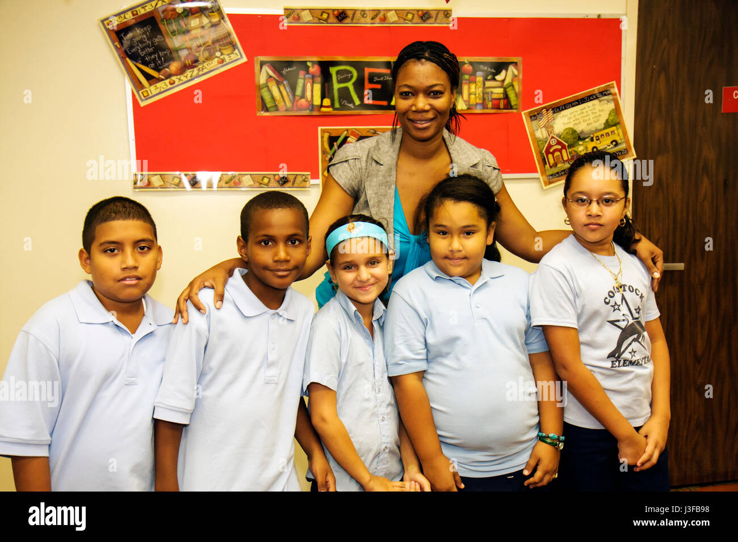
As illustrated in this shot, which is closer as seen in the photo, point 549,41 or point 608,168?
point 608,168

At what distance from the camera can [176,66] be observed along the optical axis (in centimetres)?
208

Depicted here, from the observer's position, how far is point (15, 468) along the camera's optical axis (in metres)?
1.11

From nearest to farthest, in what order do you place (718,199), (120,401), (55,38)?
(120,401) → (55,38) → (718,199)

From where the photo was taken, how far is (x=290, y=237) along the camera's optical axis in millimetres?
1249

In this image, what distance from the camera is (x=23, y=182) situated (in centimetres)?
206

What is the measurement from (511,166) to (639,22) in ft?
2.93

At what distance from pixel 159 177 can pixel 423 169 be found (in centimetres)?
123

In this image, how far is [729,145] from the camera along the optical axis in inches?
93.4

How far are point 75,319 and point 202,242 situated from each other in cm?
102

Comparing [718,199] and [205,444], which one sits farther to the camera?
[718,199]

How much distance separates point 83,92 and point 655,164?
8.65 feet

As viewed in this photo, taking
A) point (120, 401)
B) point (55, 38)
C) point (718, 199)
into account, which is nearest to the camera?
point (120, 401)

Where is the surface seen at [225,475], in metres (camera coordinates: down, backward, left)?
(0.51, -1.20, 0.36)

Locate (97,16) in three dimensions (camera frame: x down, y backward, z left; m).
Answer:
(-1.08, -2.03, 1.15)

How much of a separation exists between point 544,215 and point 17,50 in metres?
2.42

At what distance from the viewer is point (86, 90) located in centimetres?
206

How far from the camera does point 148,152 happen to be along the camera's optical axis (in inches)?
82.1

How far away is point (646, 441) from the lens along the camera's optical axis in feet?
4.29

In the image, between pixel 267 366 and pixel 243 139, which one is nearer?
pixel 267 366

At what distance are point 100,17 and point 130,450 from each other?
1.82 metres

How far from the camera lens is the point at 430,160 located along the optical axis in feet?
5.01

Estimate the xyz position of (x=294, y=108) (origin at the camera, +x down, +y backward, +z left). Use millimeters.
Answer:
(-718, -2125, 327)
